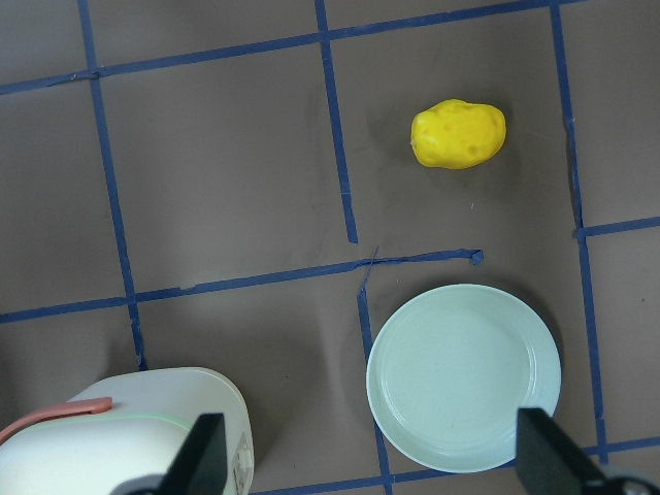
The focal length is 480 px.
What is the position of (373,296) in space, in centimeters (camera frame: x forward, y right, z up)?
(50.8, 4.0, -5.6)

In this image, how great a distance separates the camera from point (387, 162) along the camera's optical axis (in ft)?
1.63

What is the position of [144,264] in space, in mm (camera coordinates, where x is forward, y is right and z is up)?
(508, -204, -22)

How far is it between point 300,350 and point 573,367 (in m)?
0.29

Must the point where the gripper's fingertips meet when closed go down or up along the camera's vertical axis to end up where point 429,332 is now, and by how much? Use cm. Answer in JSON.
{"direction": "down", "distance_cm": 3.3}

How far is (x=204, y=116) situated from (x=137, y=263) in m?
0.17

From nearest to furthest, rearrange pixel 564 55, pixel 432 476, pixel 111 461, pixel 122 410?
pixel 111 461 < pixel 122 410 < pixel 564 55 < pixel 432 476

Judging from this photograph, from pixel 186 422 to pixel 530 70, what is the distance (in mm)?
461

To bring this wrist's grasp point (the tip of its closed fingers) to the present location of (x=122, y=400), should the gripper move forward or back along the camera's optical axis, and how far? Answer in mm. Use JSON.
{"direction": "forward", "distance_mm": 241}

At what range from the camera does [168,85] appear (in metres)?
0.49

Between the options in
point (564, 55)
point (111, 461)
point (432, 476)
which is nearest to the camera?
point (111, 461)

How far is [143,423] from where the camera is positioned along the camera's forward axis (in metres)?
0.35

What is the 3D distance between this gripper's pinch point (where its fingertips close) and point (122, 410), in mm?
286

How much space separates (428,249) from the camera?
502mm

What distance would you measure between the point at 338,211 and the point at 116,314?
264 mm

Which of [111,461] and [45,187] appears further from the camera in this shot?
[45,187]

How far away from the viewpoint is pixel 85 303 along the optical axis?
0.51 meters

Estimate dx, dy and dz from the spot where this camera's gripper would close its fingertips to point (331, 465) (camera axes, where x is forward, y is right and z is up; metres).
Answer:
(0.363, -0.016, -0.183)

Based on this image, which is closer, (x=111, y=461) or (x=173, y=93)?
(x=111, y=461)

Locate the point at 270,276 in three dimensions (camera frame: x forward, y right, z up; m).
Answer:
(0.507, -0.070, -0.035)

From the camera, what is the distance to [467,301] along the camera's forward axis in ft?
1.62

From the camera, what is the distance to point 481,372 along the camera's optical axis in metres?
0.51

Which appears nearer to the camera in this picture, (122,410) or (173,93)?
(122,410)

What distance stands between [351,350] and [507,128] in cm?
28.4

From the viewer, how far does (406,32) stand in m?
0.48

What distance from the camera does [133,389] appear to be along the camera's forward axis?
43.2 cm

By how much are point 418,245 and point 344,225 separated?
80 mm
